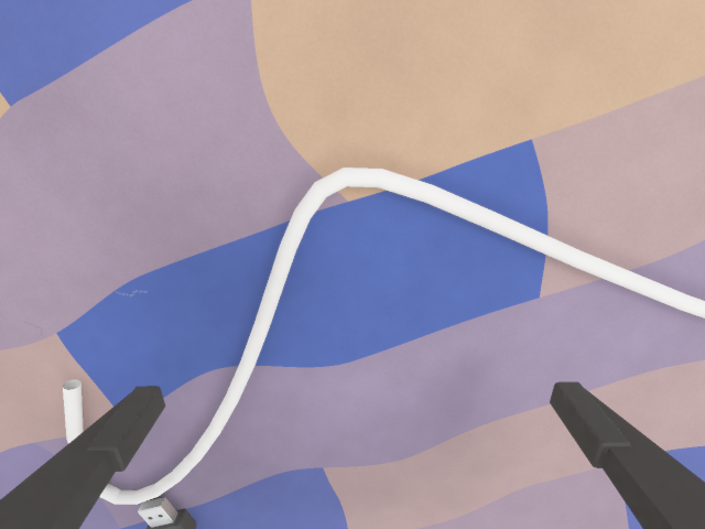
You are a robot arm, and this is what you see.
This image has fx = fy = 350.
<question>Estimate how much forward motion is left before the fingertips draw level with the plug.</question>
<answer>around 2.9 cm</answer>
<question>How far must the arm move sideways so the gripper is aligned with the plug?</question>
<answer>8.5 cm left</answer>
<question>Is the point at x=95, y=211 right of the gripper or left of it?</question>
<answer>left</answer>
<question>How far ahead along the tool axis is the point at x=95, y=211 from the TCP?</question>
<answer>around 3.6 cm</answer>
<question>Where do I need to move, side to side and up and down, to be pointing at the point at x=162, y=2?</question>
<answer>4.9 cm left; 9.3 cm up</answer>
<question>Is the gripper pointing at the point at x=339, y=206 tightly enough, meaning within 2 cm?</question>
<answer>no</answer>
